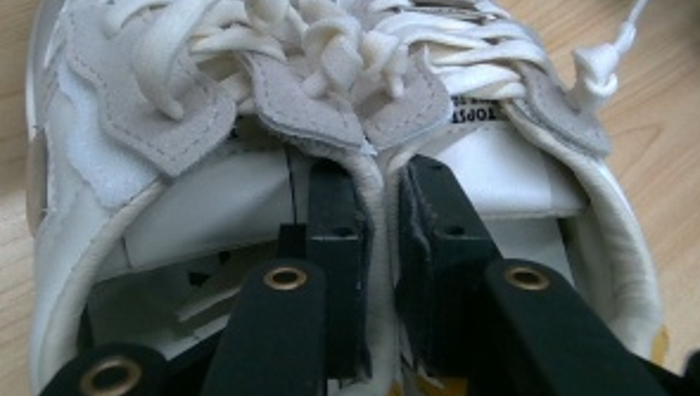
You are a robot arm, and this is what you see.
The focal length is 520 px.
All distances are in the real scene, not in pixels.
**need distance the point at column 466, row 65 to the point at column 508, row 77
A rough figure will do.**
0.01 m

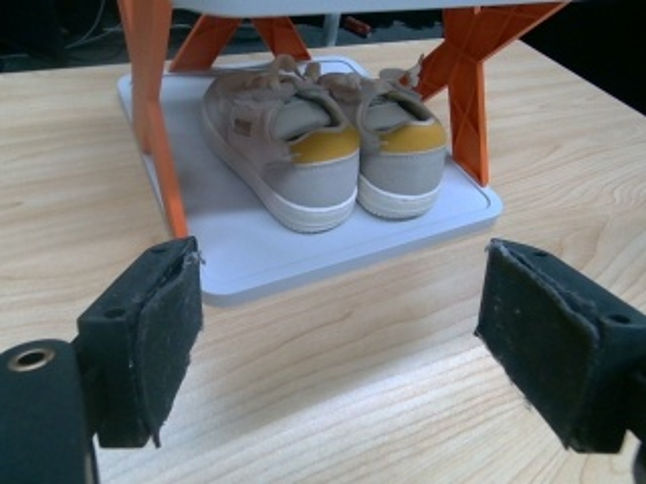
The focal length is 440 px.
**need distance the point at column 319, row 275 to the point at column 515, row 79
A rough figure will do.**
0.40 m

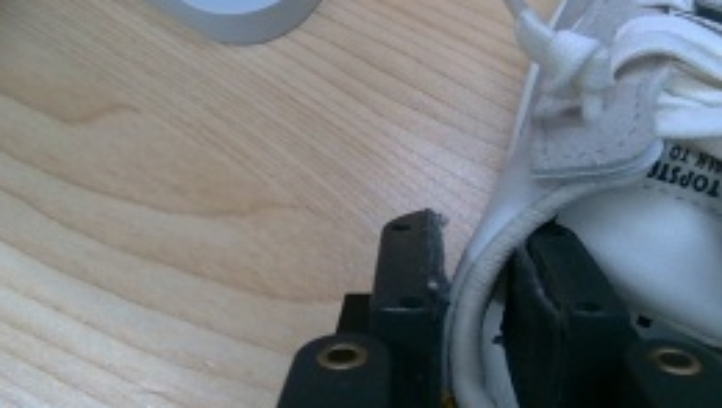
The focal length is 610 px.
**need distance the point at column 429, row 45 to the point at column 168, row 384
A rough figure will do.**
0.11 m

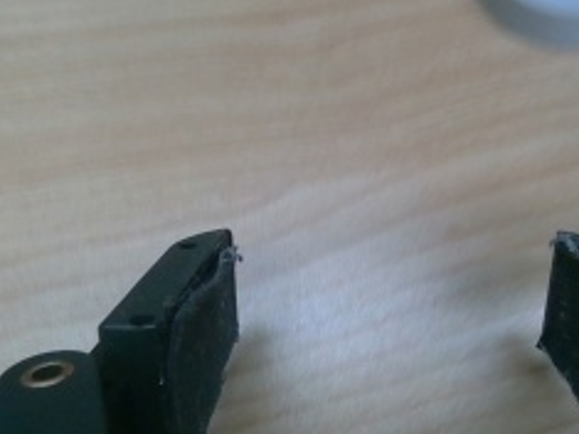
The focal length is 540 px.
**need distance the point at column 402, row 398 to the point at column 181, row 358
A rough figure will do.**
0.05 m

